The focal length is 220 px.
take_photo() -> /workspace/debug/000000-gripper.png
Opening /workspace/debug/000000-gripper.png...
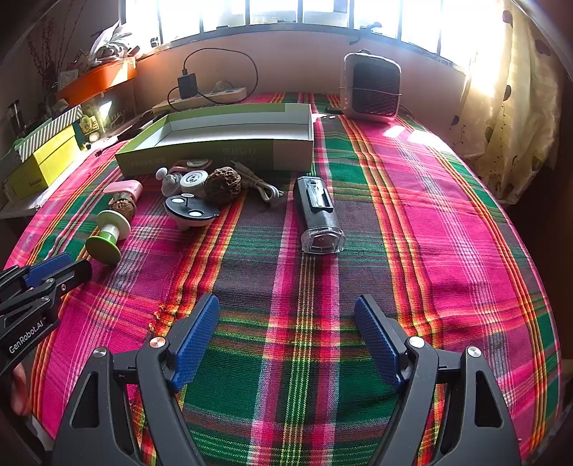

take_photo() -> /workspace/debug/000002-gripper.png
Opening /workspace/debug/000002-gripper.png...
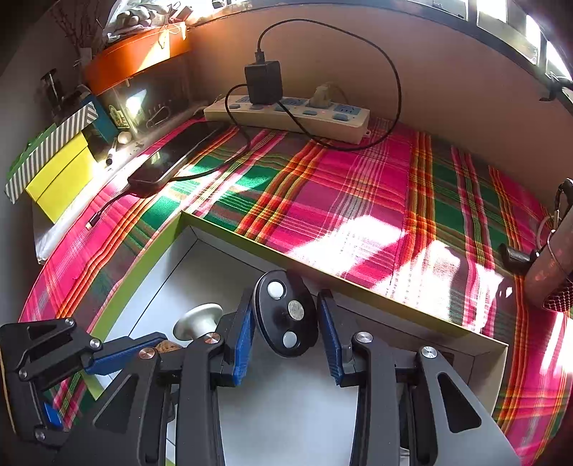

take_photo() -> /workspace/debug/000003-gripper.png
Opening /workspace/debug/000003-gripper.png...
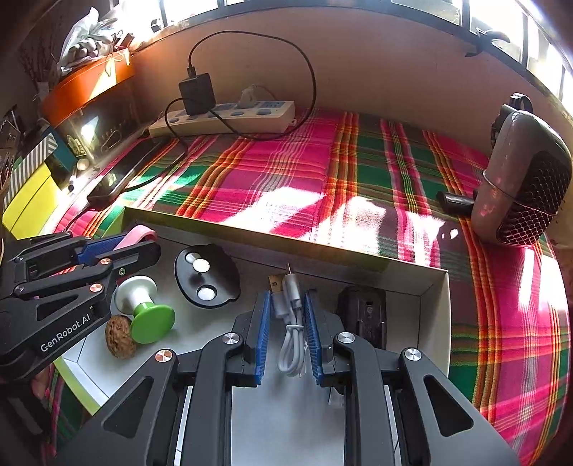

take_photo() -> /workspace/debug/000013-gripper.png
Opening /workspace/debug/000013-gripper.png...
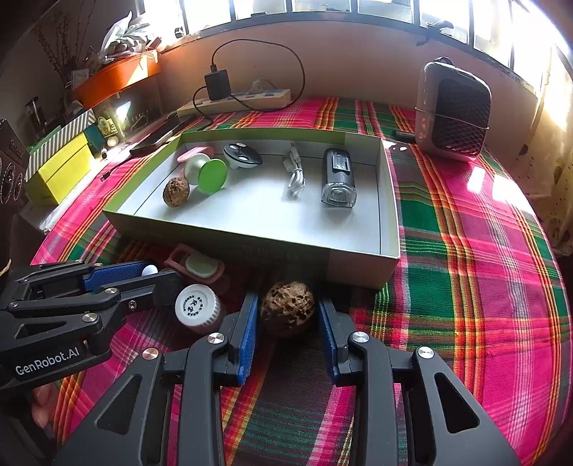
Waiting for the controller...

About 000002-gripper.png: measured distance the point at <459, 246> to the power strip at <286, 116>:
251 mm
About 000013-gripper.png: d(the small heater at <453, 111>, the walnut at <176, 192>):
324 mm
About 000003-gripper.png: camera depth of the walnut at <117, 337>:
98 mm
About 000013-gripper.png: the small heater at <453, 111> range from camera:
173 mm
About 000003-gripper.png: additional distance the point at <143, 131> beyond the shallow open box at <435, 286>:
271 mm
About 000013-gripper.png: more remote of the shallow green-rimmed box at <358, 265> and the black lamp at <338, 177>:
The black lamp
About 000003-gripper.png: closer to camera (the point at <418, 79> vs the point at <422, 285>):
The point at <422, 285>
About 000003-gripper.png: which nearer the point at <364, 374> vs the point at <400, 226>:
The point at <364, 374>
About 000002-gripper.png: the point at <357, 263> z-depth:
153 mm
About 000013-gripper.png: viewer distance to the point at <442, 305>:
115 mm
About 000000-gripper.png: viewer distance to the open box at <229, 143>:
193 mm
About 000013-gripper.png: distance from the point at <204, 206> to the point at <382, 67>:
467 mm
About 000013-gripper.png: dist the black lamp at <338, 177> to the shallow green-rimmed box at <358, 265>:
83 mm
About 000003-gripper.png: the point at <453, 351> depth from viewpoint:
101 mm
